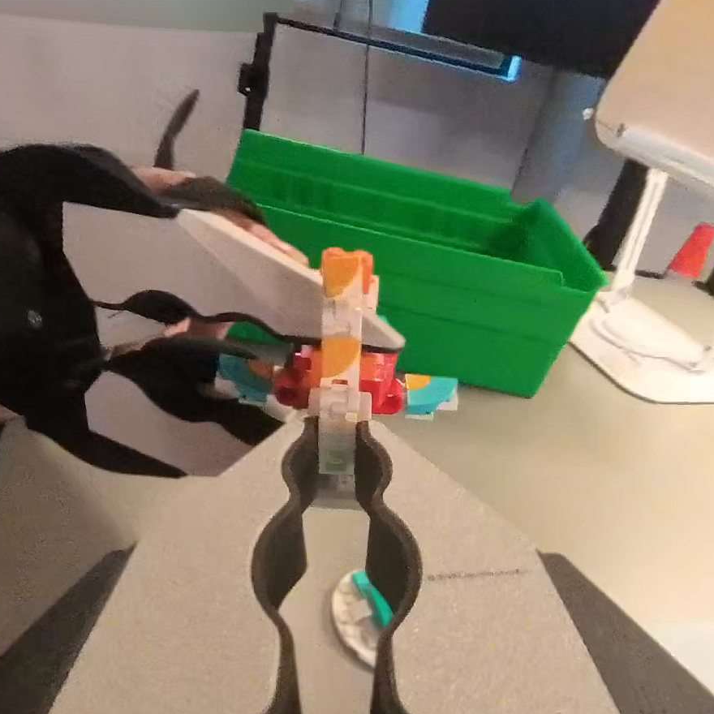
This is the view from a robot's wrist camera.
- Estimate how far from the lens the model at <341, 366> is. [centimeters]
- Maybe 13.4 centimeters.
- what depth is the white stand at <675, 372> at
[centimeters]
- About 62.6 centimeters.
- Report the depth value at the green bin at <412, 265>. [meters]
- About 0.462 meters.
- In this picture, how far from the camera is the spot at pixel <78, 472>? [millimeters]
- I'd estimate 332 millimeters.
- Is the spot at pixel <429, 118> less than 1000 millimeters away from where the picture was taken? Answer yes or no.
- no
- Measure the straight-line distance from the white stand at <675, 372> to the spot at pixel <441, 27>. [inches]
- It's about 43.0 inches.
